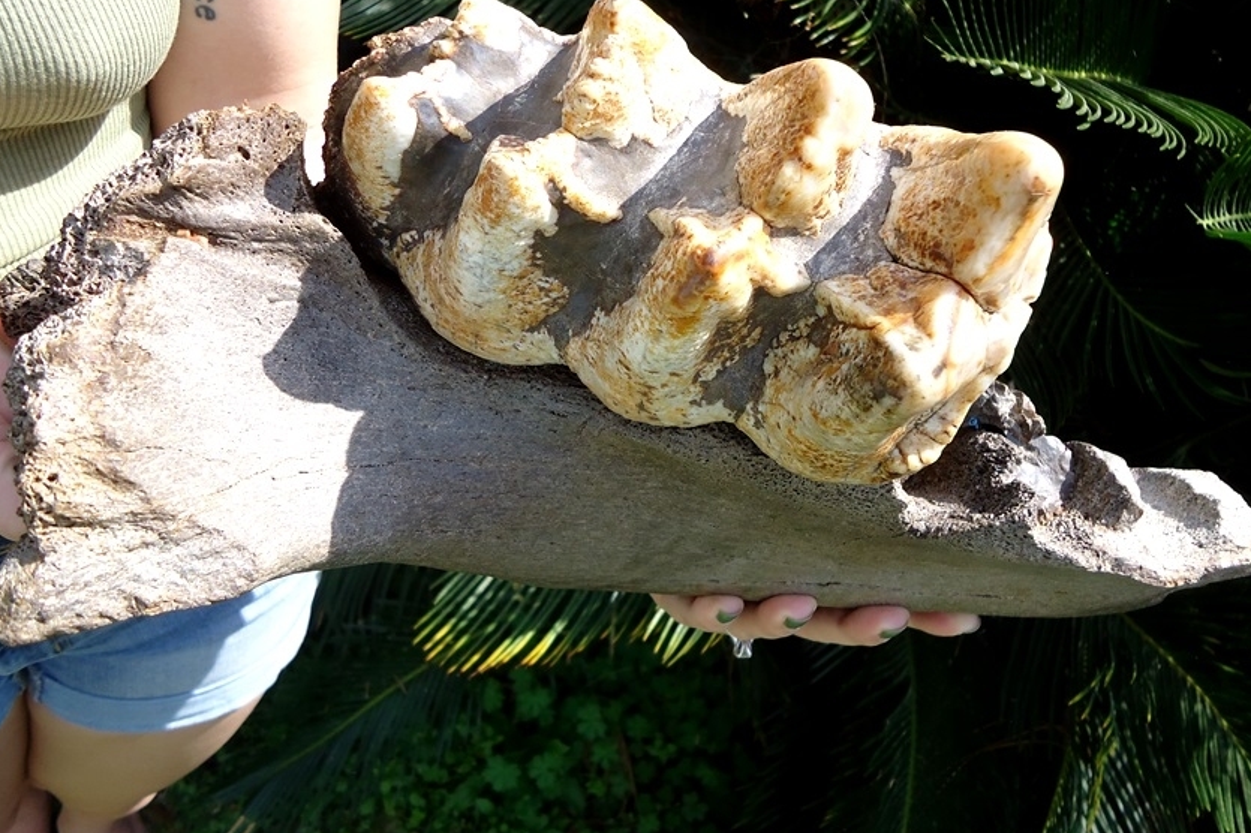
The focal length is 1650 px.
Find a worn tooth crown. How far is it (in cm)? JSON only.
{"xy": [698, 228], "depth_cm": 42.6}
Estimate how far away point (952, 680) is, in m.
0.977
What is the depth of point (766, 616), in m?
0.651
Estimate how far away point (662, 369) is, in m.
0.451
